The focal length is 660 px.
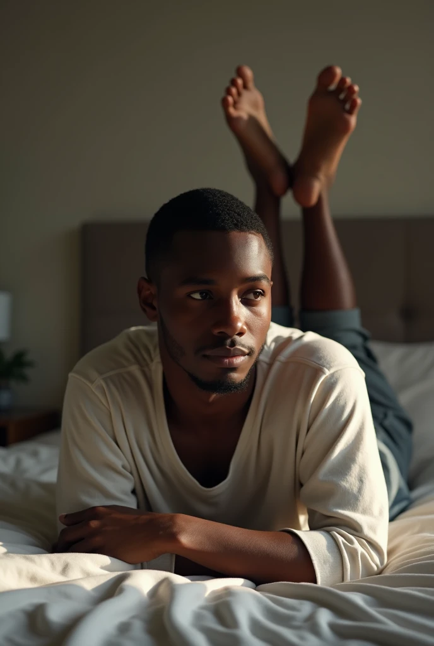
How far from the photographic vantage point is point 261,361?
3.95ft

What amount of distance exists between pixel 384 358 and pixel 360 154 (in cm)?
97

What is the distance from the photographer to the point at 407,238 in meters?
2.60

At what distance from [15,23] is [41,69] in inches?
9.4

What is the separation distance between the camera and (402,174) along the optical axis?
272cm

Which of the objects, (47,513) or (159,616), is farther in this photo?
(47,513)

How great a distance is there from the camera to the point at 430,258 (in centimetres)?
258

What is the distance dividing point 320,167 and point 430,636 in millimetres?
1299

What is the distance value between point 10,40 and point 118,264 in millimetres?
1175

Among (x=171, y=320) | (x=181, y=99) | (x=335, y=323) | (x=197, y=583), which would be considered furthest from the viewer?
(x=181, y=99)

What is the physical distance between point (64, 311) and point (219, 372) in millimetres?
2050

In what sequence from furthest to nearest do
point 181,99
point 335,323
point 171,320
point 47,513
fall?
point 181,99, point 335,323, point 47,513, point 171,320

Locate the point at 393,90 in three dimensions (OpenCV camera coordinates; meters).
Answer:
(0.72, -0.96, 2.73)

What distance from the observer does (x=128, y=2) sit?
2.91 m

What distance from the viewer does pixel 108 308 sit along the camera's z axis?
2.80 meters

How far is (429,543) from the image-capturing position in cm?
106

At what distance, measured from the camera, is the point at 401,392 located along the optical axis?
2.03 meters

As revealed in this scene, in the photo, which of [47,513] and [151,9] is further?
[151,9]

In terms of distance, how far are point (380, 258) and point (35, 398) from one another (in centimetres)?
164

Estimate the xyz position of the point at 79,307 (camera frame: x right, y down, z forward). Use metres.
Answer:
(-0.61, -0.07, 2.94)

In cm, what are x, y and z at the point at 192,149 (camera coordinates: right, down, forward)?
(-11, -75, 288)

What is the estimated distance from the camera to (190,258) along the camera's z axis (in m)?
1.05

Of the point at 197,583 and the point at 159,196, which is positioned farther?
the point at 159,196
